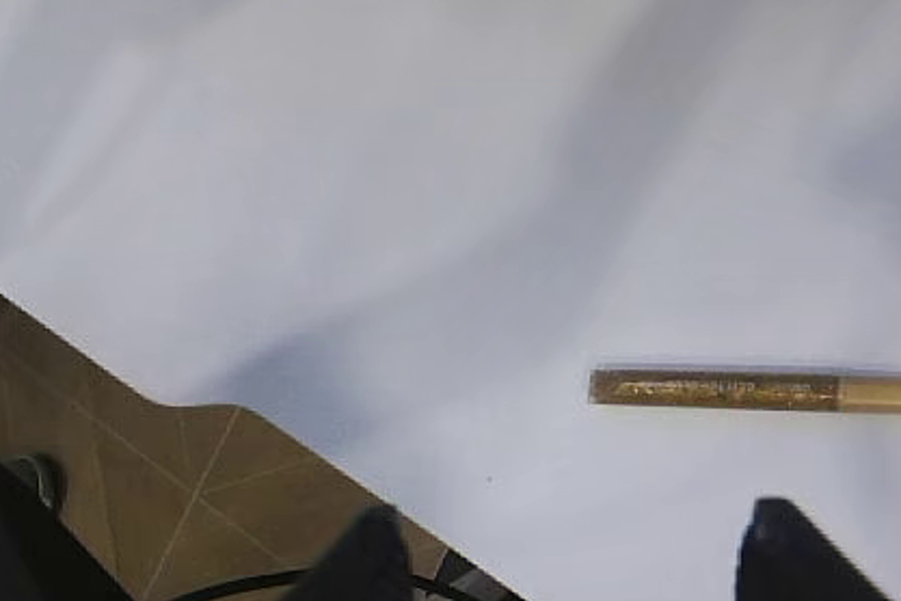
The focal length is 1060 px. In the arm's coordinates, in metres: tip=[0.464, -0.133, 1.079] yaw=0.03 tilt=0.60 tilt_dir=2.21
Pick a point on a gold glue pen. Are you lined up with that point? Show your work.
Gold glue pen: at (647, 388)
Where the gripper would land, going straight down: (838, 413)
Offset right in the image ≈ -0.073 m
Offset up in the image ≈ 0.009 m
Image right, in the arm's axes = (cos(yaw), sin(yaw)) = (cos(0.03), sin(0.03)) = (1.000, 0.030)
Image up, in the arm's axes = (-sin(yaw), cos(yaw)) = (-0.030, 1.000)
Move = offset right × image right + offset up × image up = -0.073 × (1.000, 0.030) + 0.009 × (-0.030, 1.000) = (-0.073, 0.007) m
Goal = tip + move = (0.464, -0.133) + (-0.073, 0.007) = (0.391, -0.126) m
Distance to move = √((-0.073)² + 0.007²) = 0.073 m
Lined up (within 0.02 m)? 0.073 ≥ 0.02, so no
